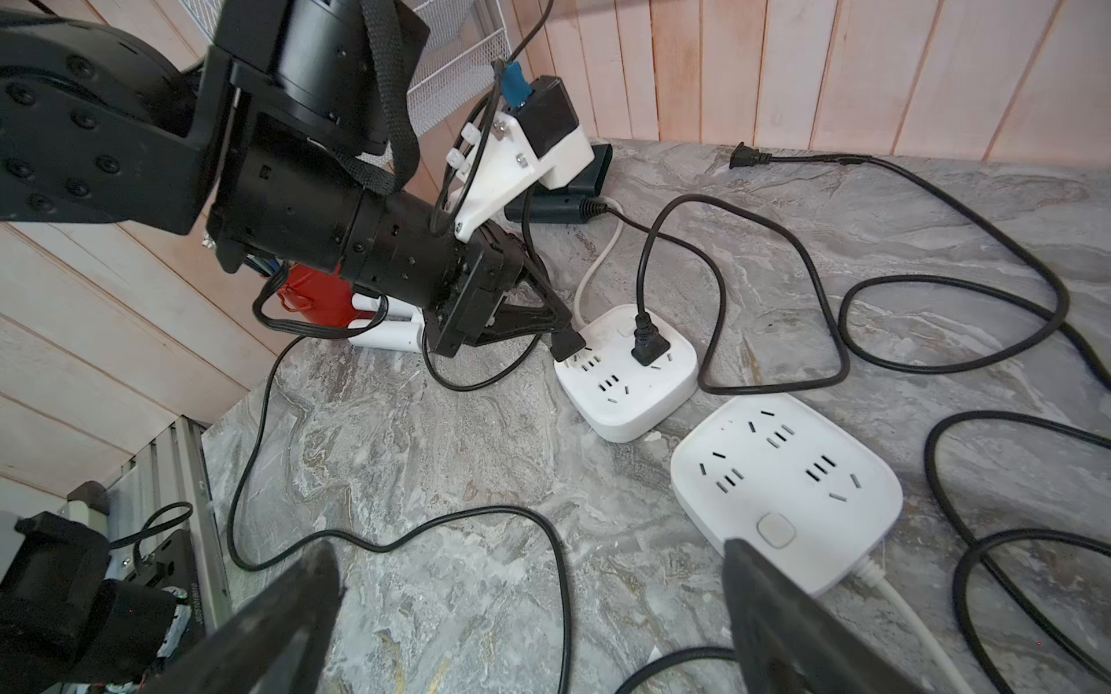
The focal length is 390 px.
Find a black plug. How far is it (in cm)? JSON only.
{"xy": [650, 348], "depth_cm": 30.1}
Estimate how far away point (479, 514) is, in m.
0.31
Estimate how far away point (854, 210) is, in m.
0.37
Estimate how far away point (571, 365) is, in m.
0.33
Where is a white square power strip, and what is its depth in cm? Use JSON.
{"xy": [622, 394], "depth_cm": 29.9}
